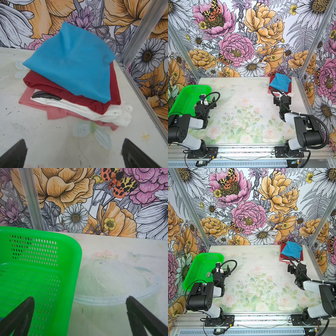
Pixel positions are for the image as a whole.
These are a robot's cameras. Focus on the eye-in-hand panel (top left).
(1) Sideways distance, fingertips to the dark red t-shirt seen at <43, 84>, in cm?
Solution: 6.6 centimetres left, more or less.
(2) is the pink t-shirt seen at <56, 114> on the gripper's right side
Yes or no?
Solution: no
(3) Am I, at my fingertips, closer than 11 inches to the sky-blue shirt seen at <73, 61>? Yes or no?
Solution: yes
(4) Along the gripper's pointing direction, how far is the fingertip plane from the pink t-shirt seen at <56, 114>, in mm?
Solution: That'd be 109 millimetres.
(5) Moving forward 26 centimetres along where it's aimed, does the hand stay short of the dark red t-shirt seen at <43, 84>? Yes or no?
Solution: no
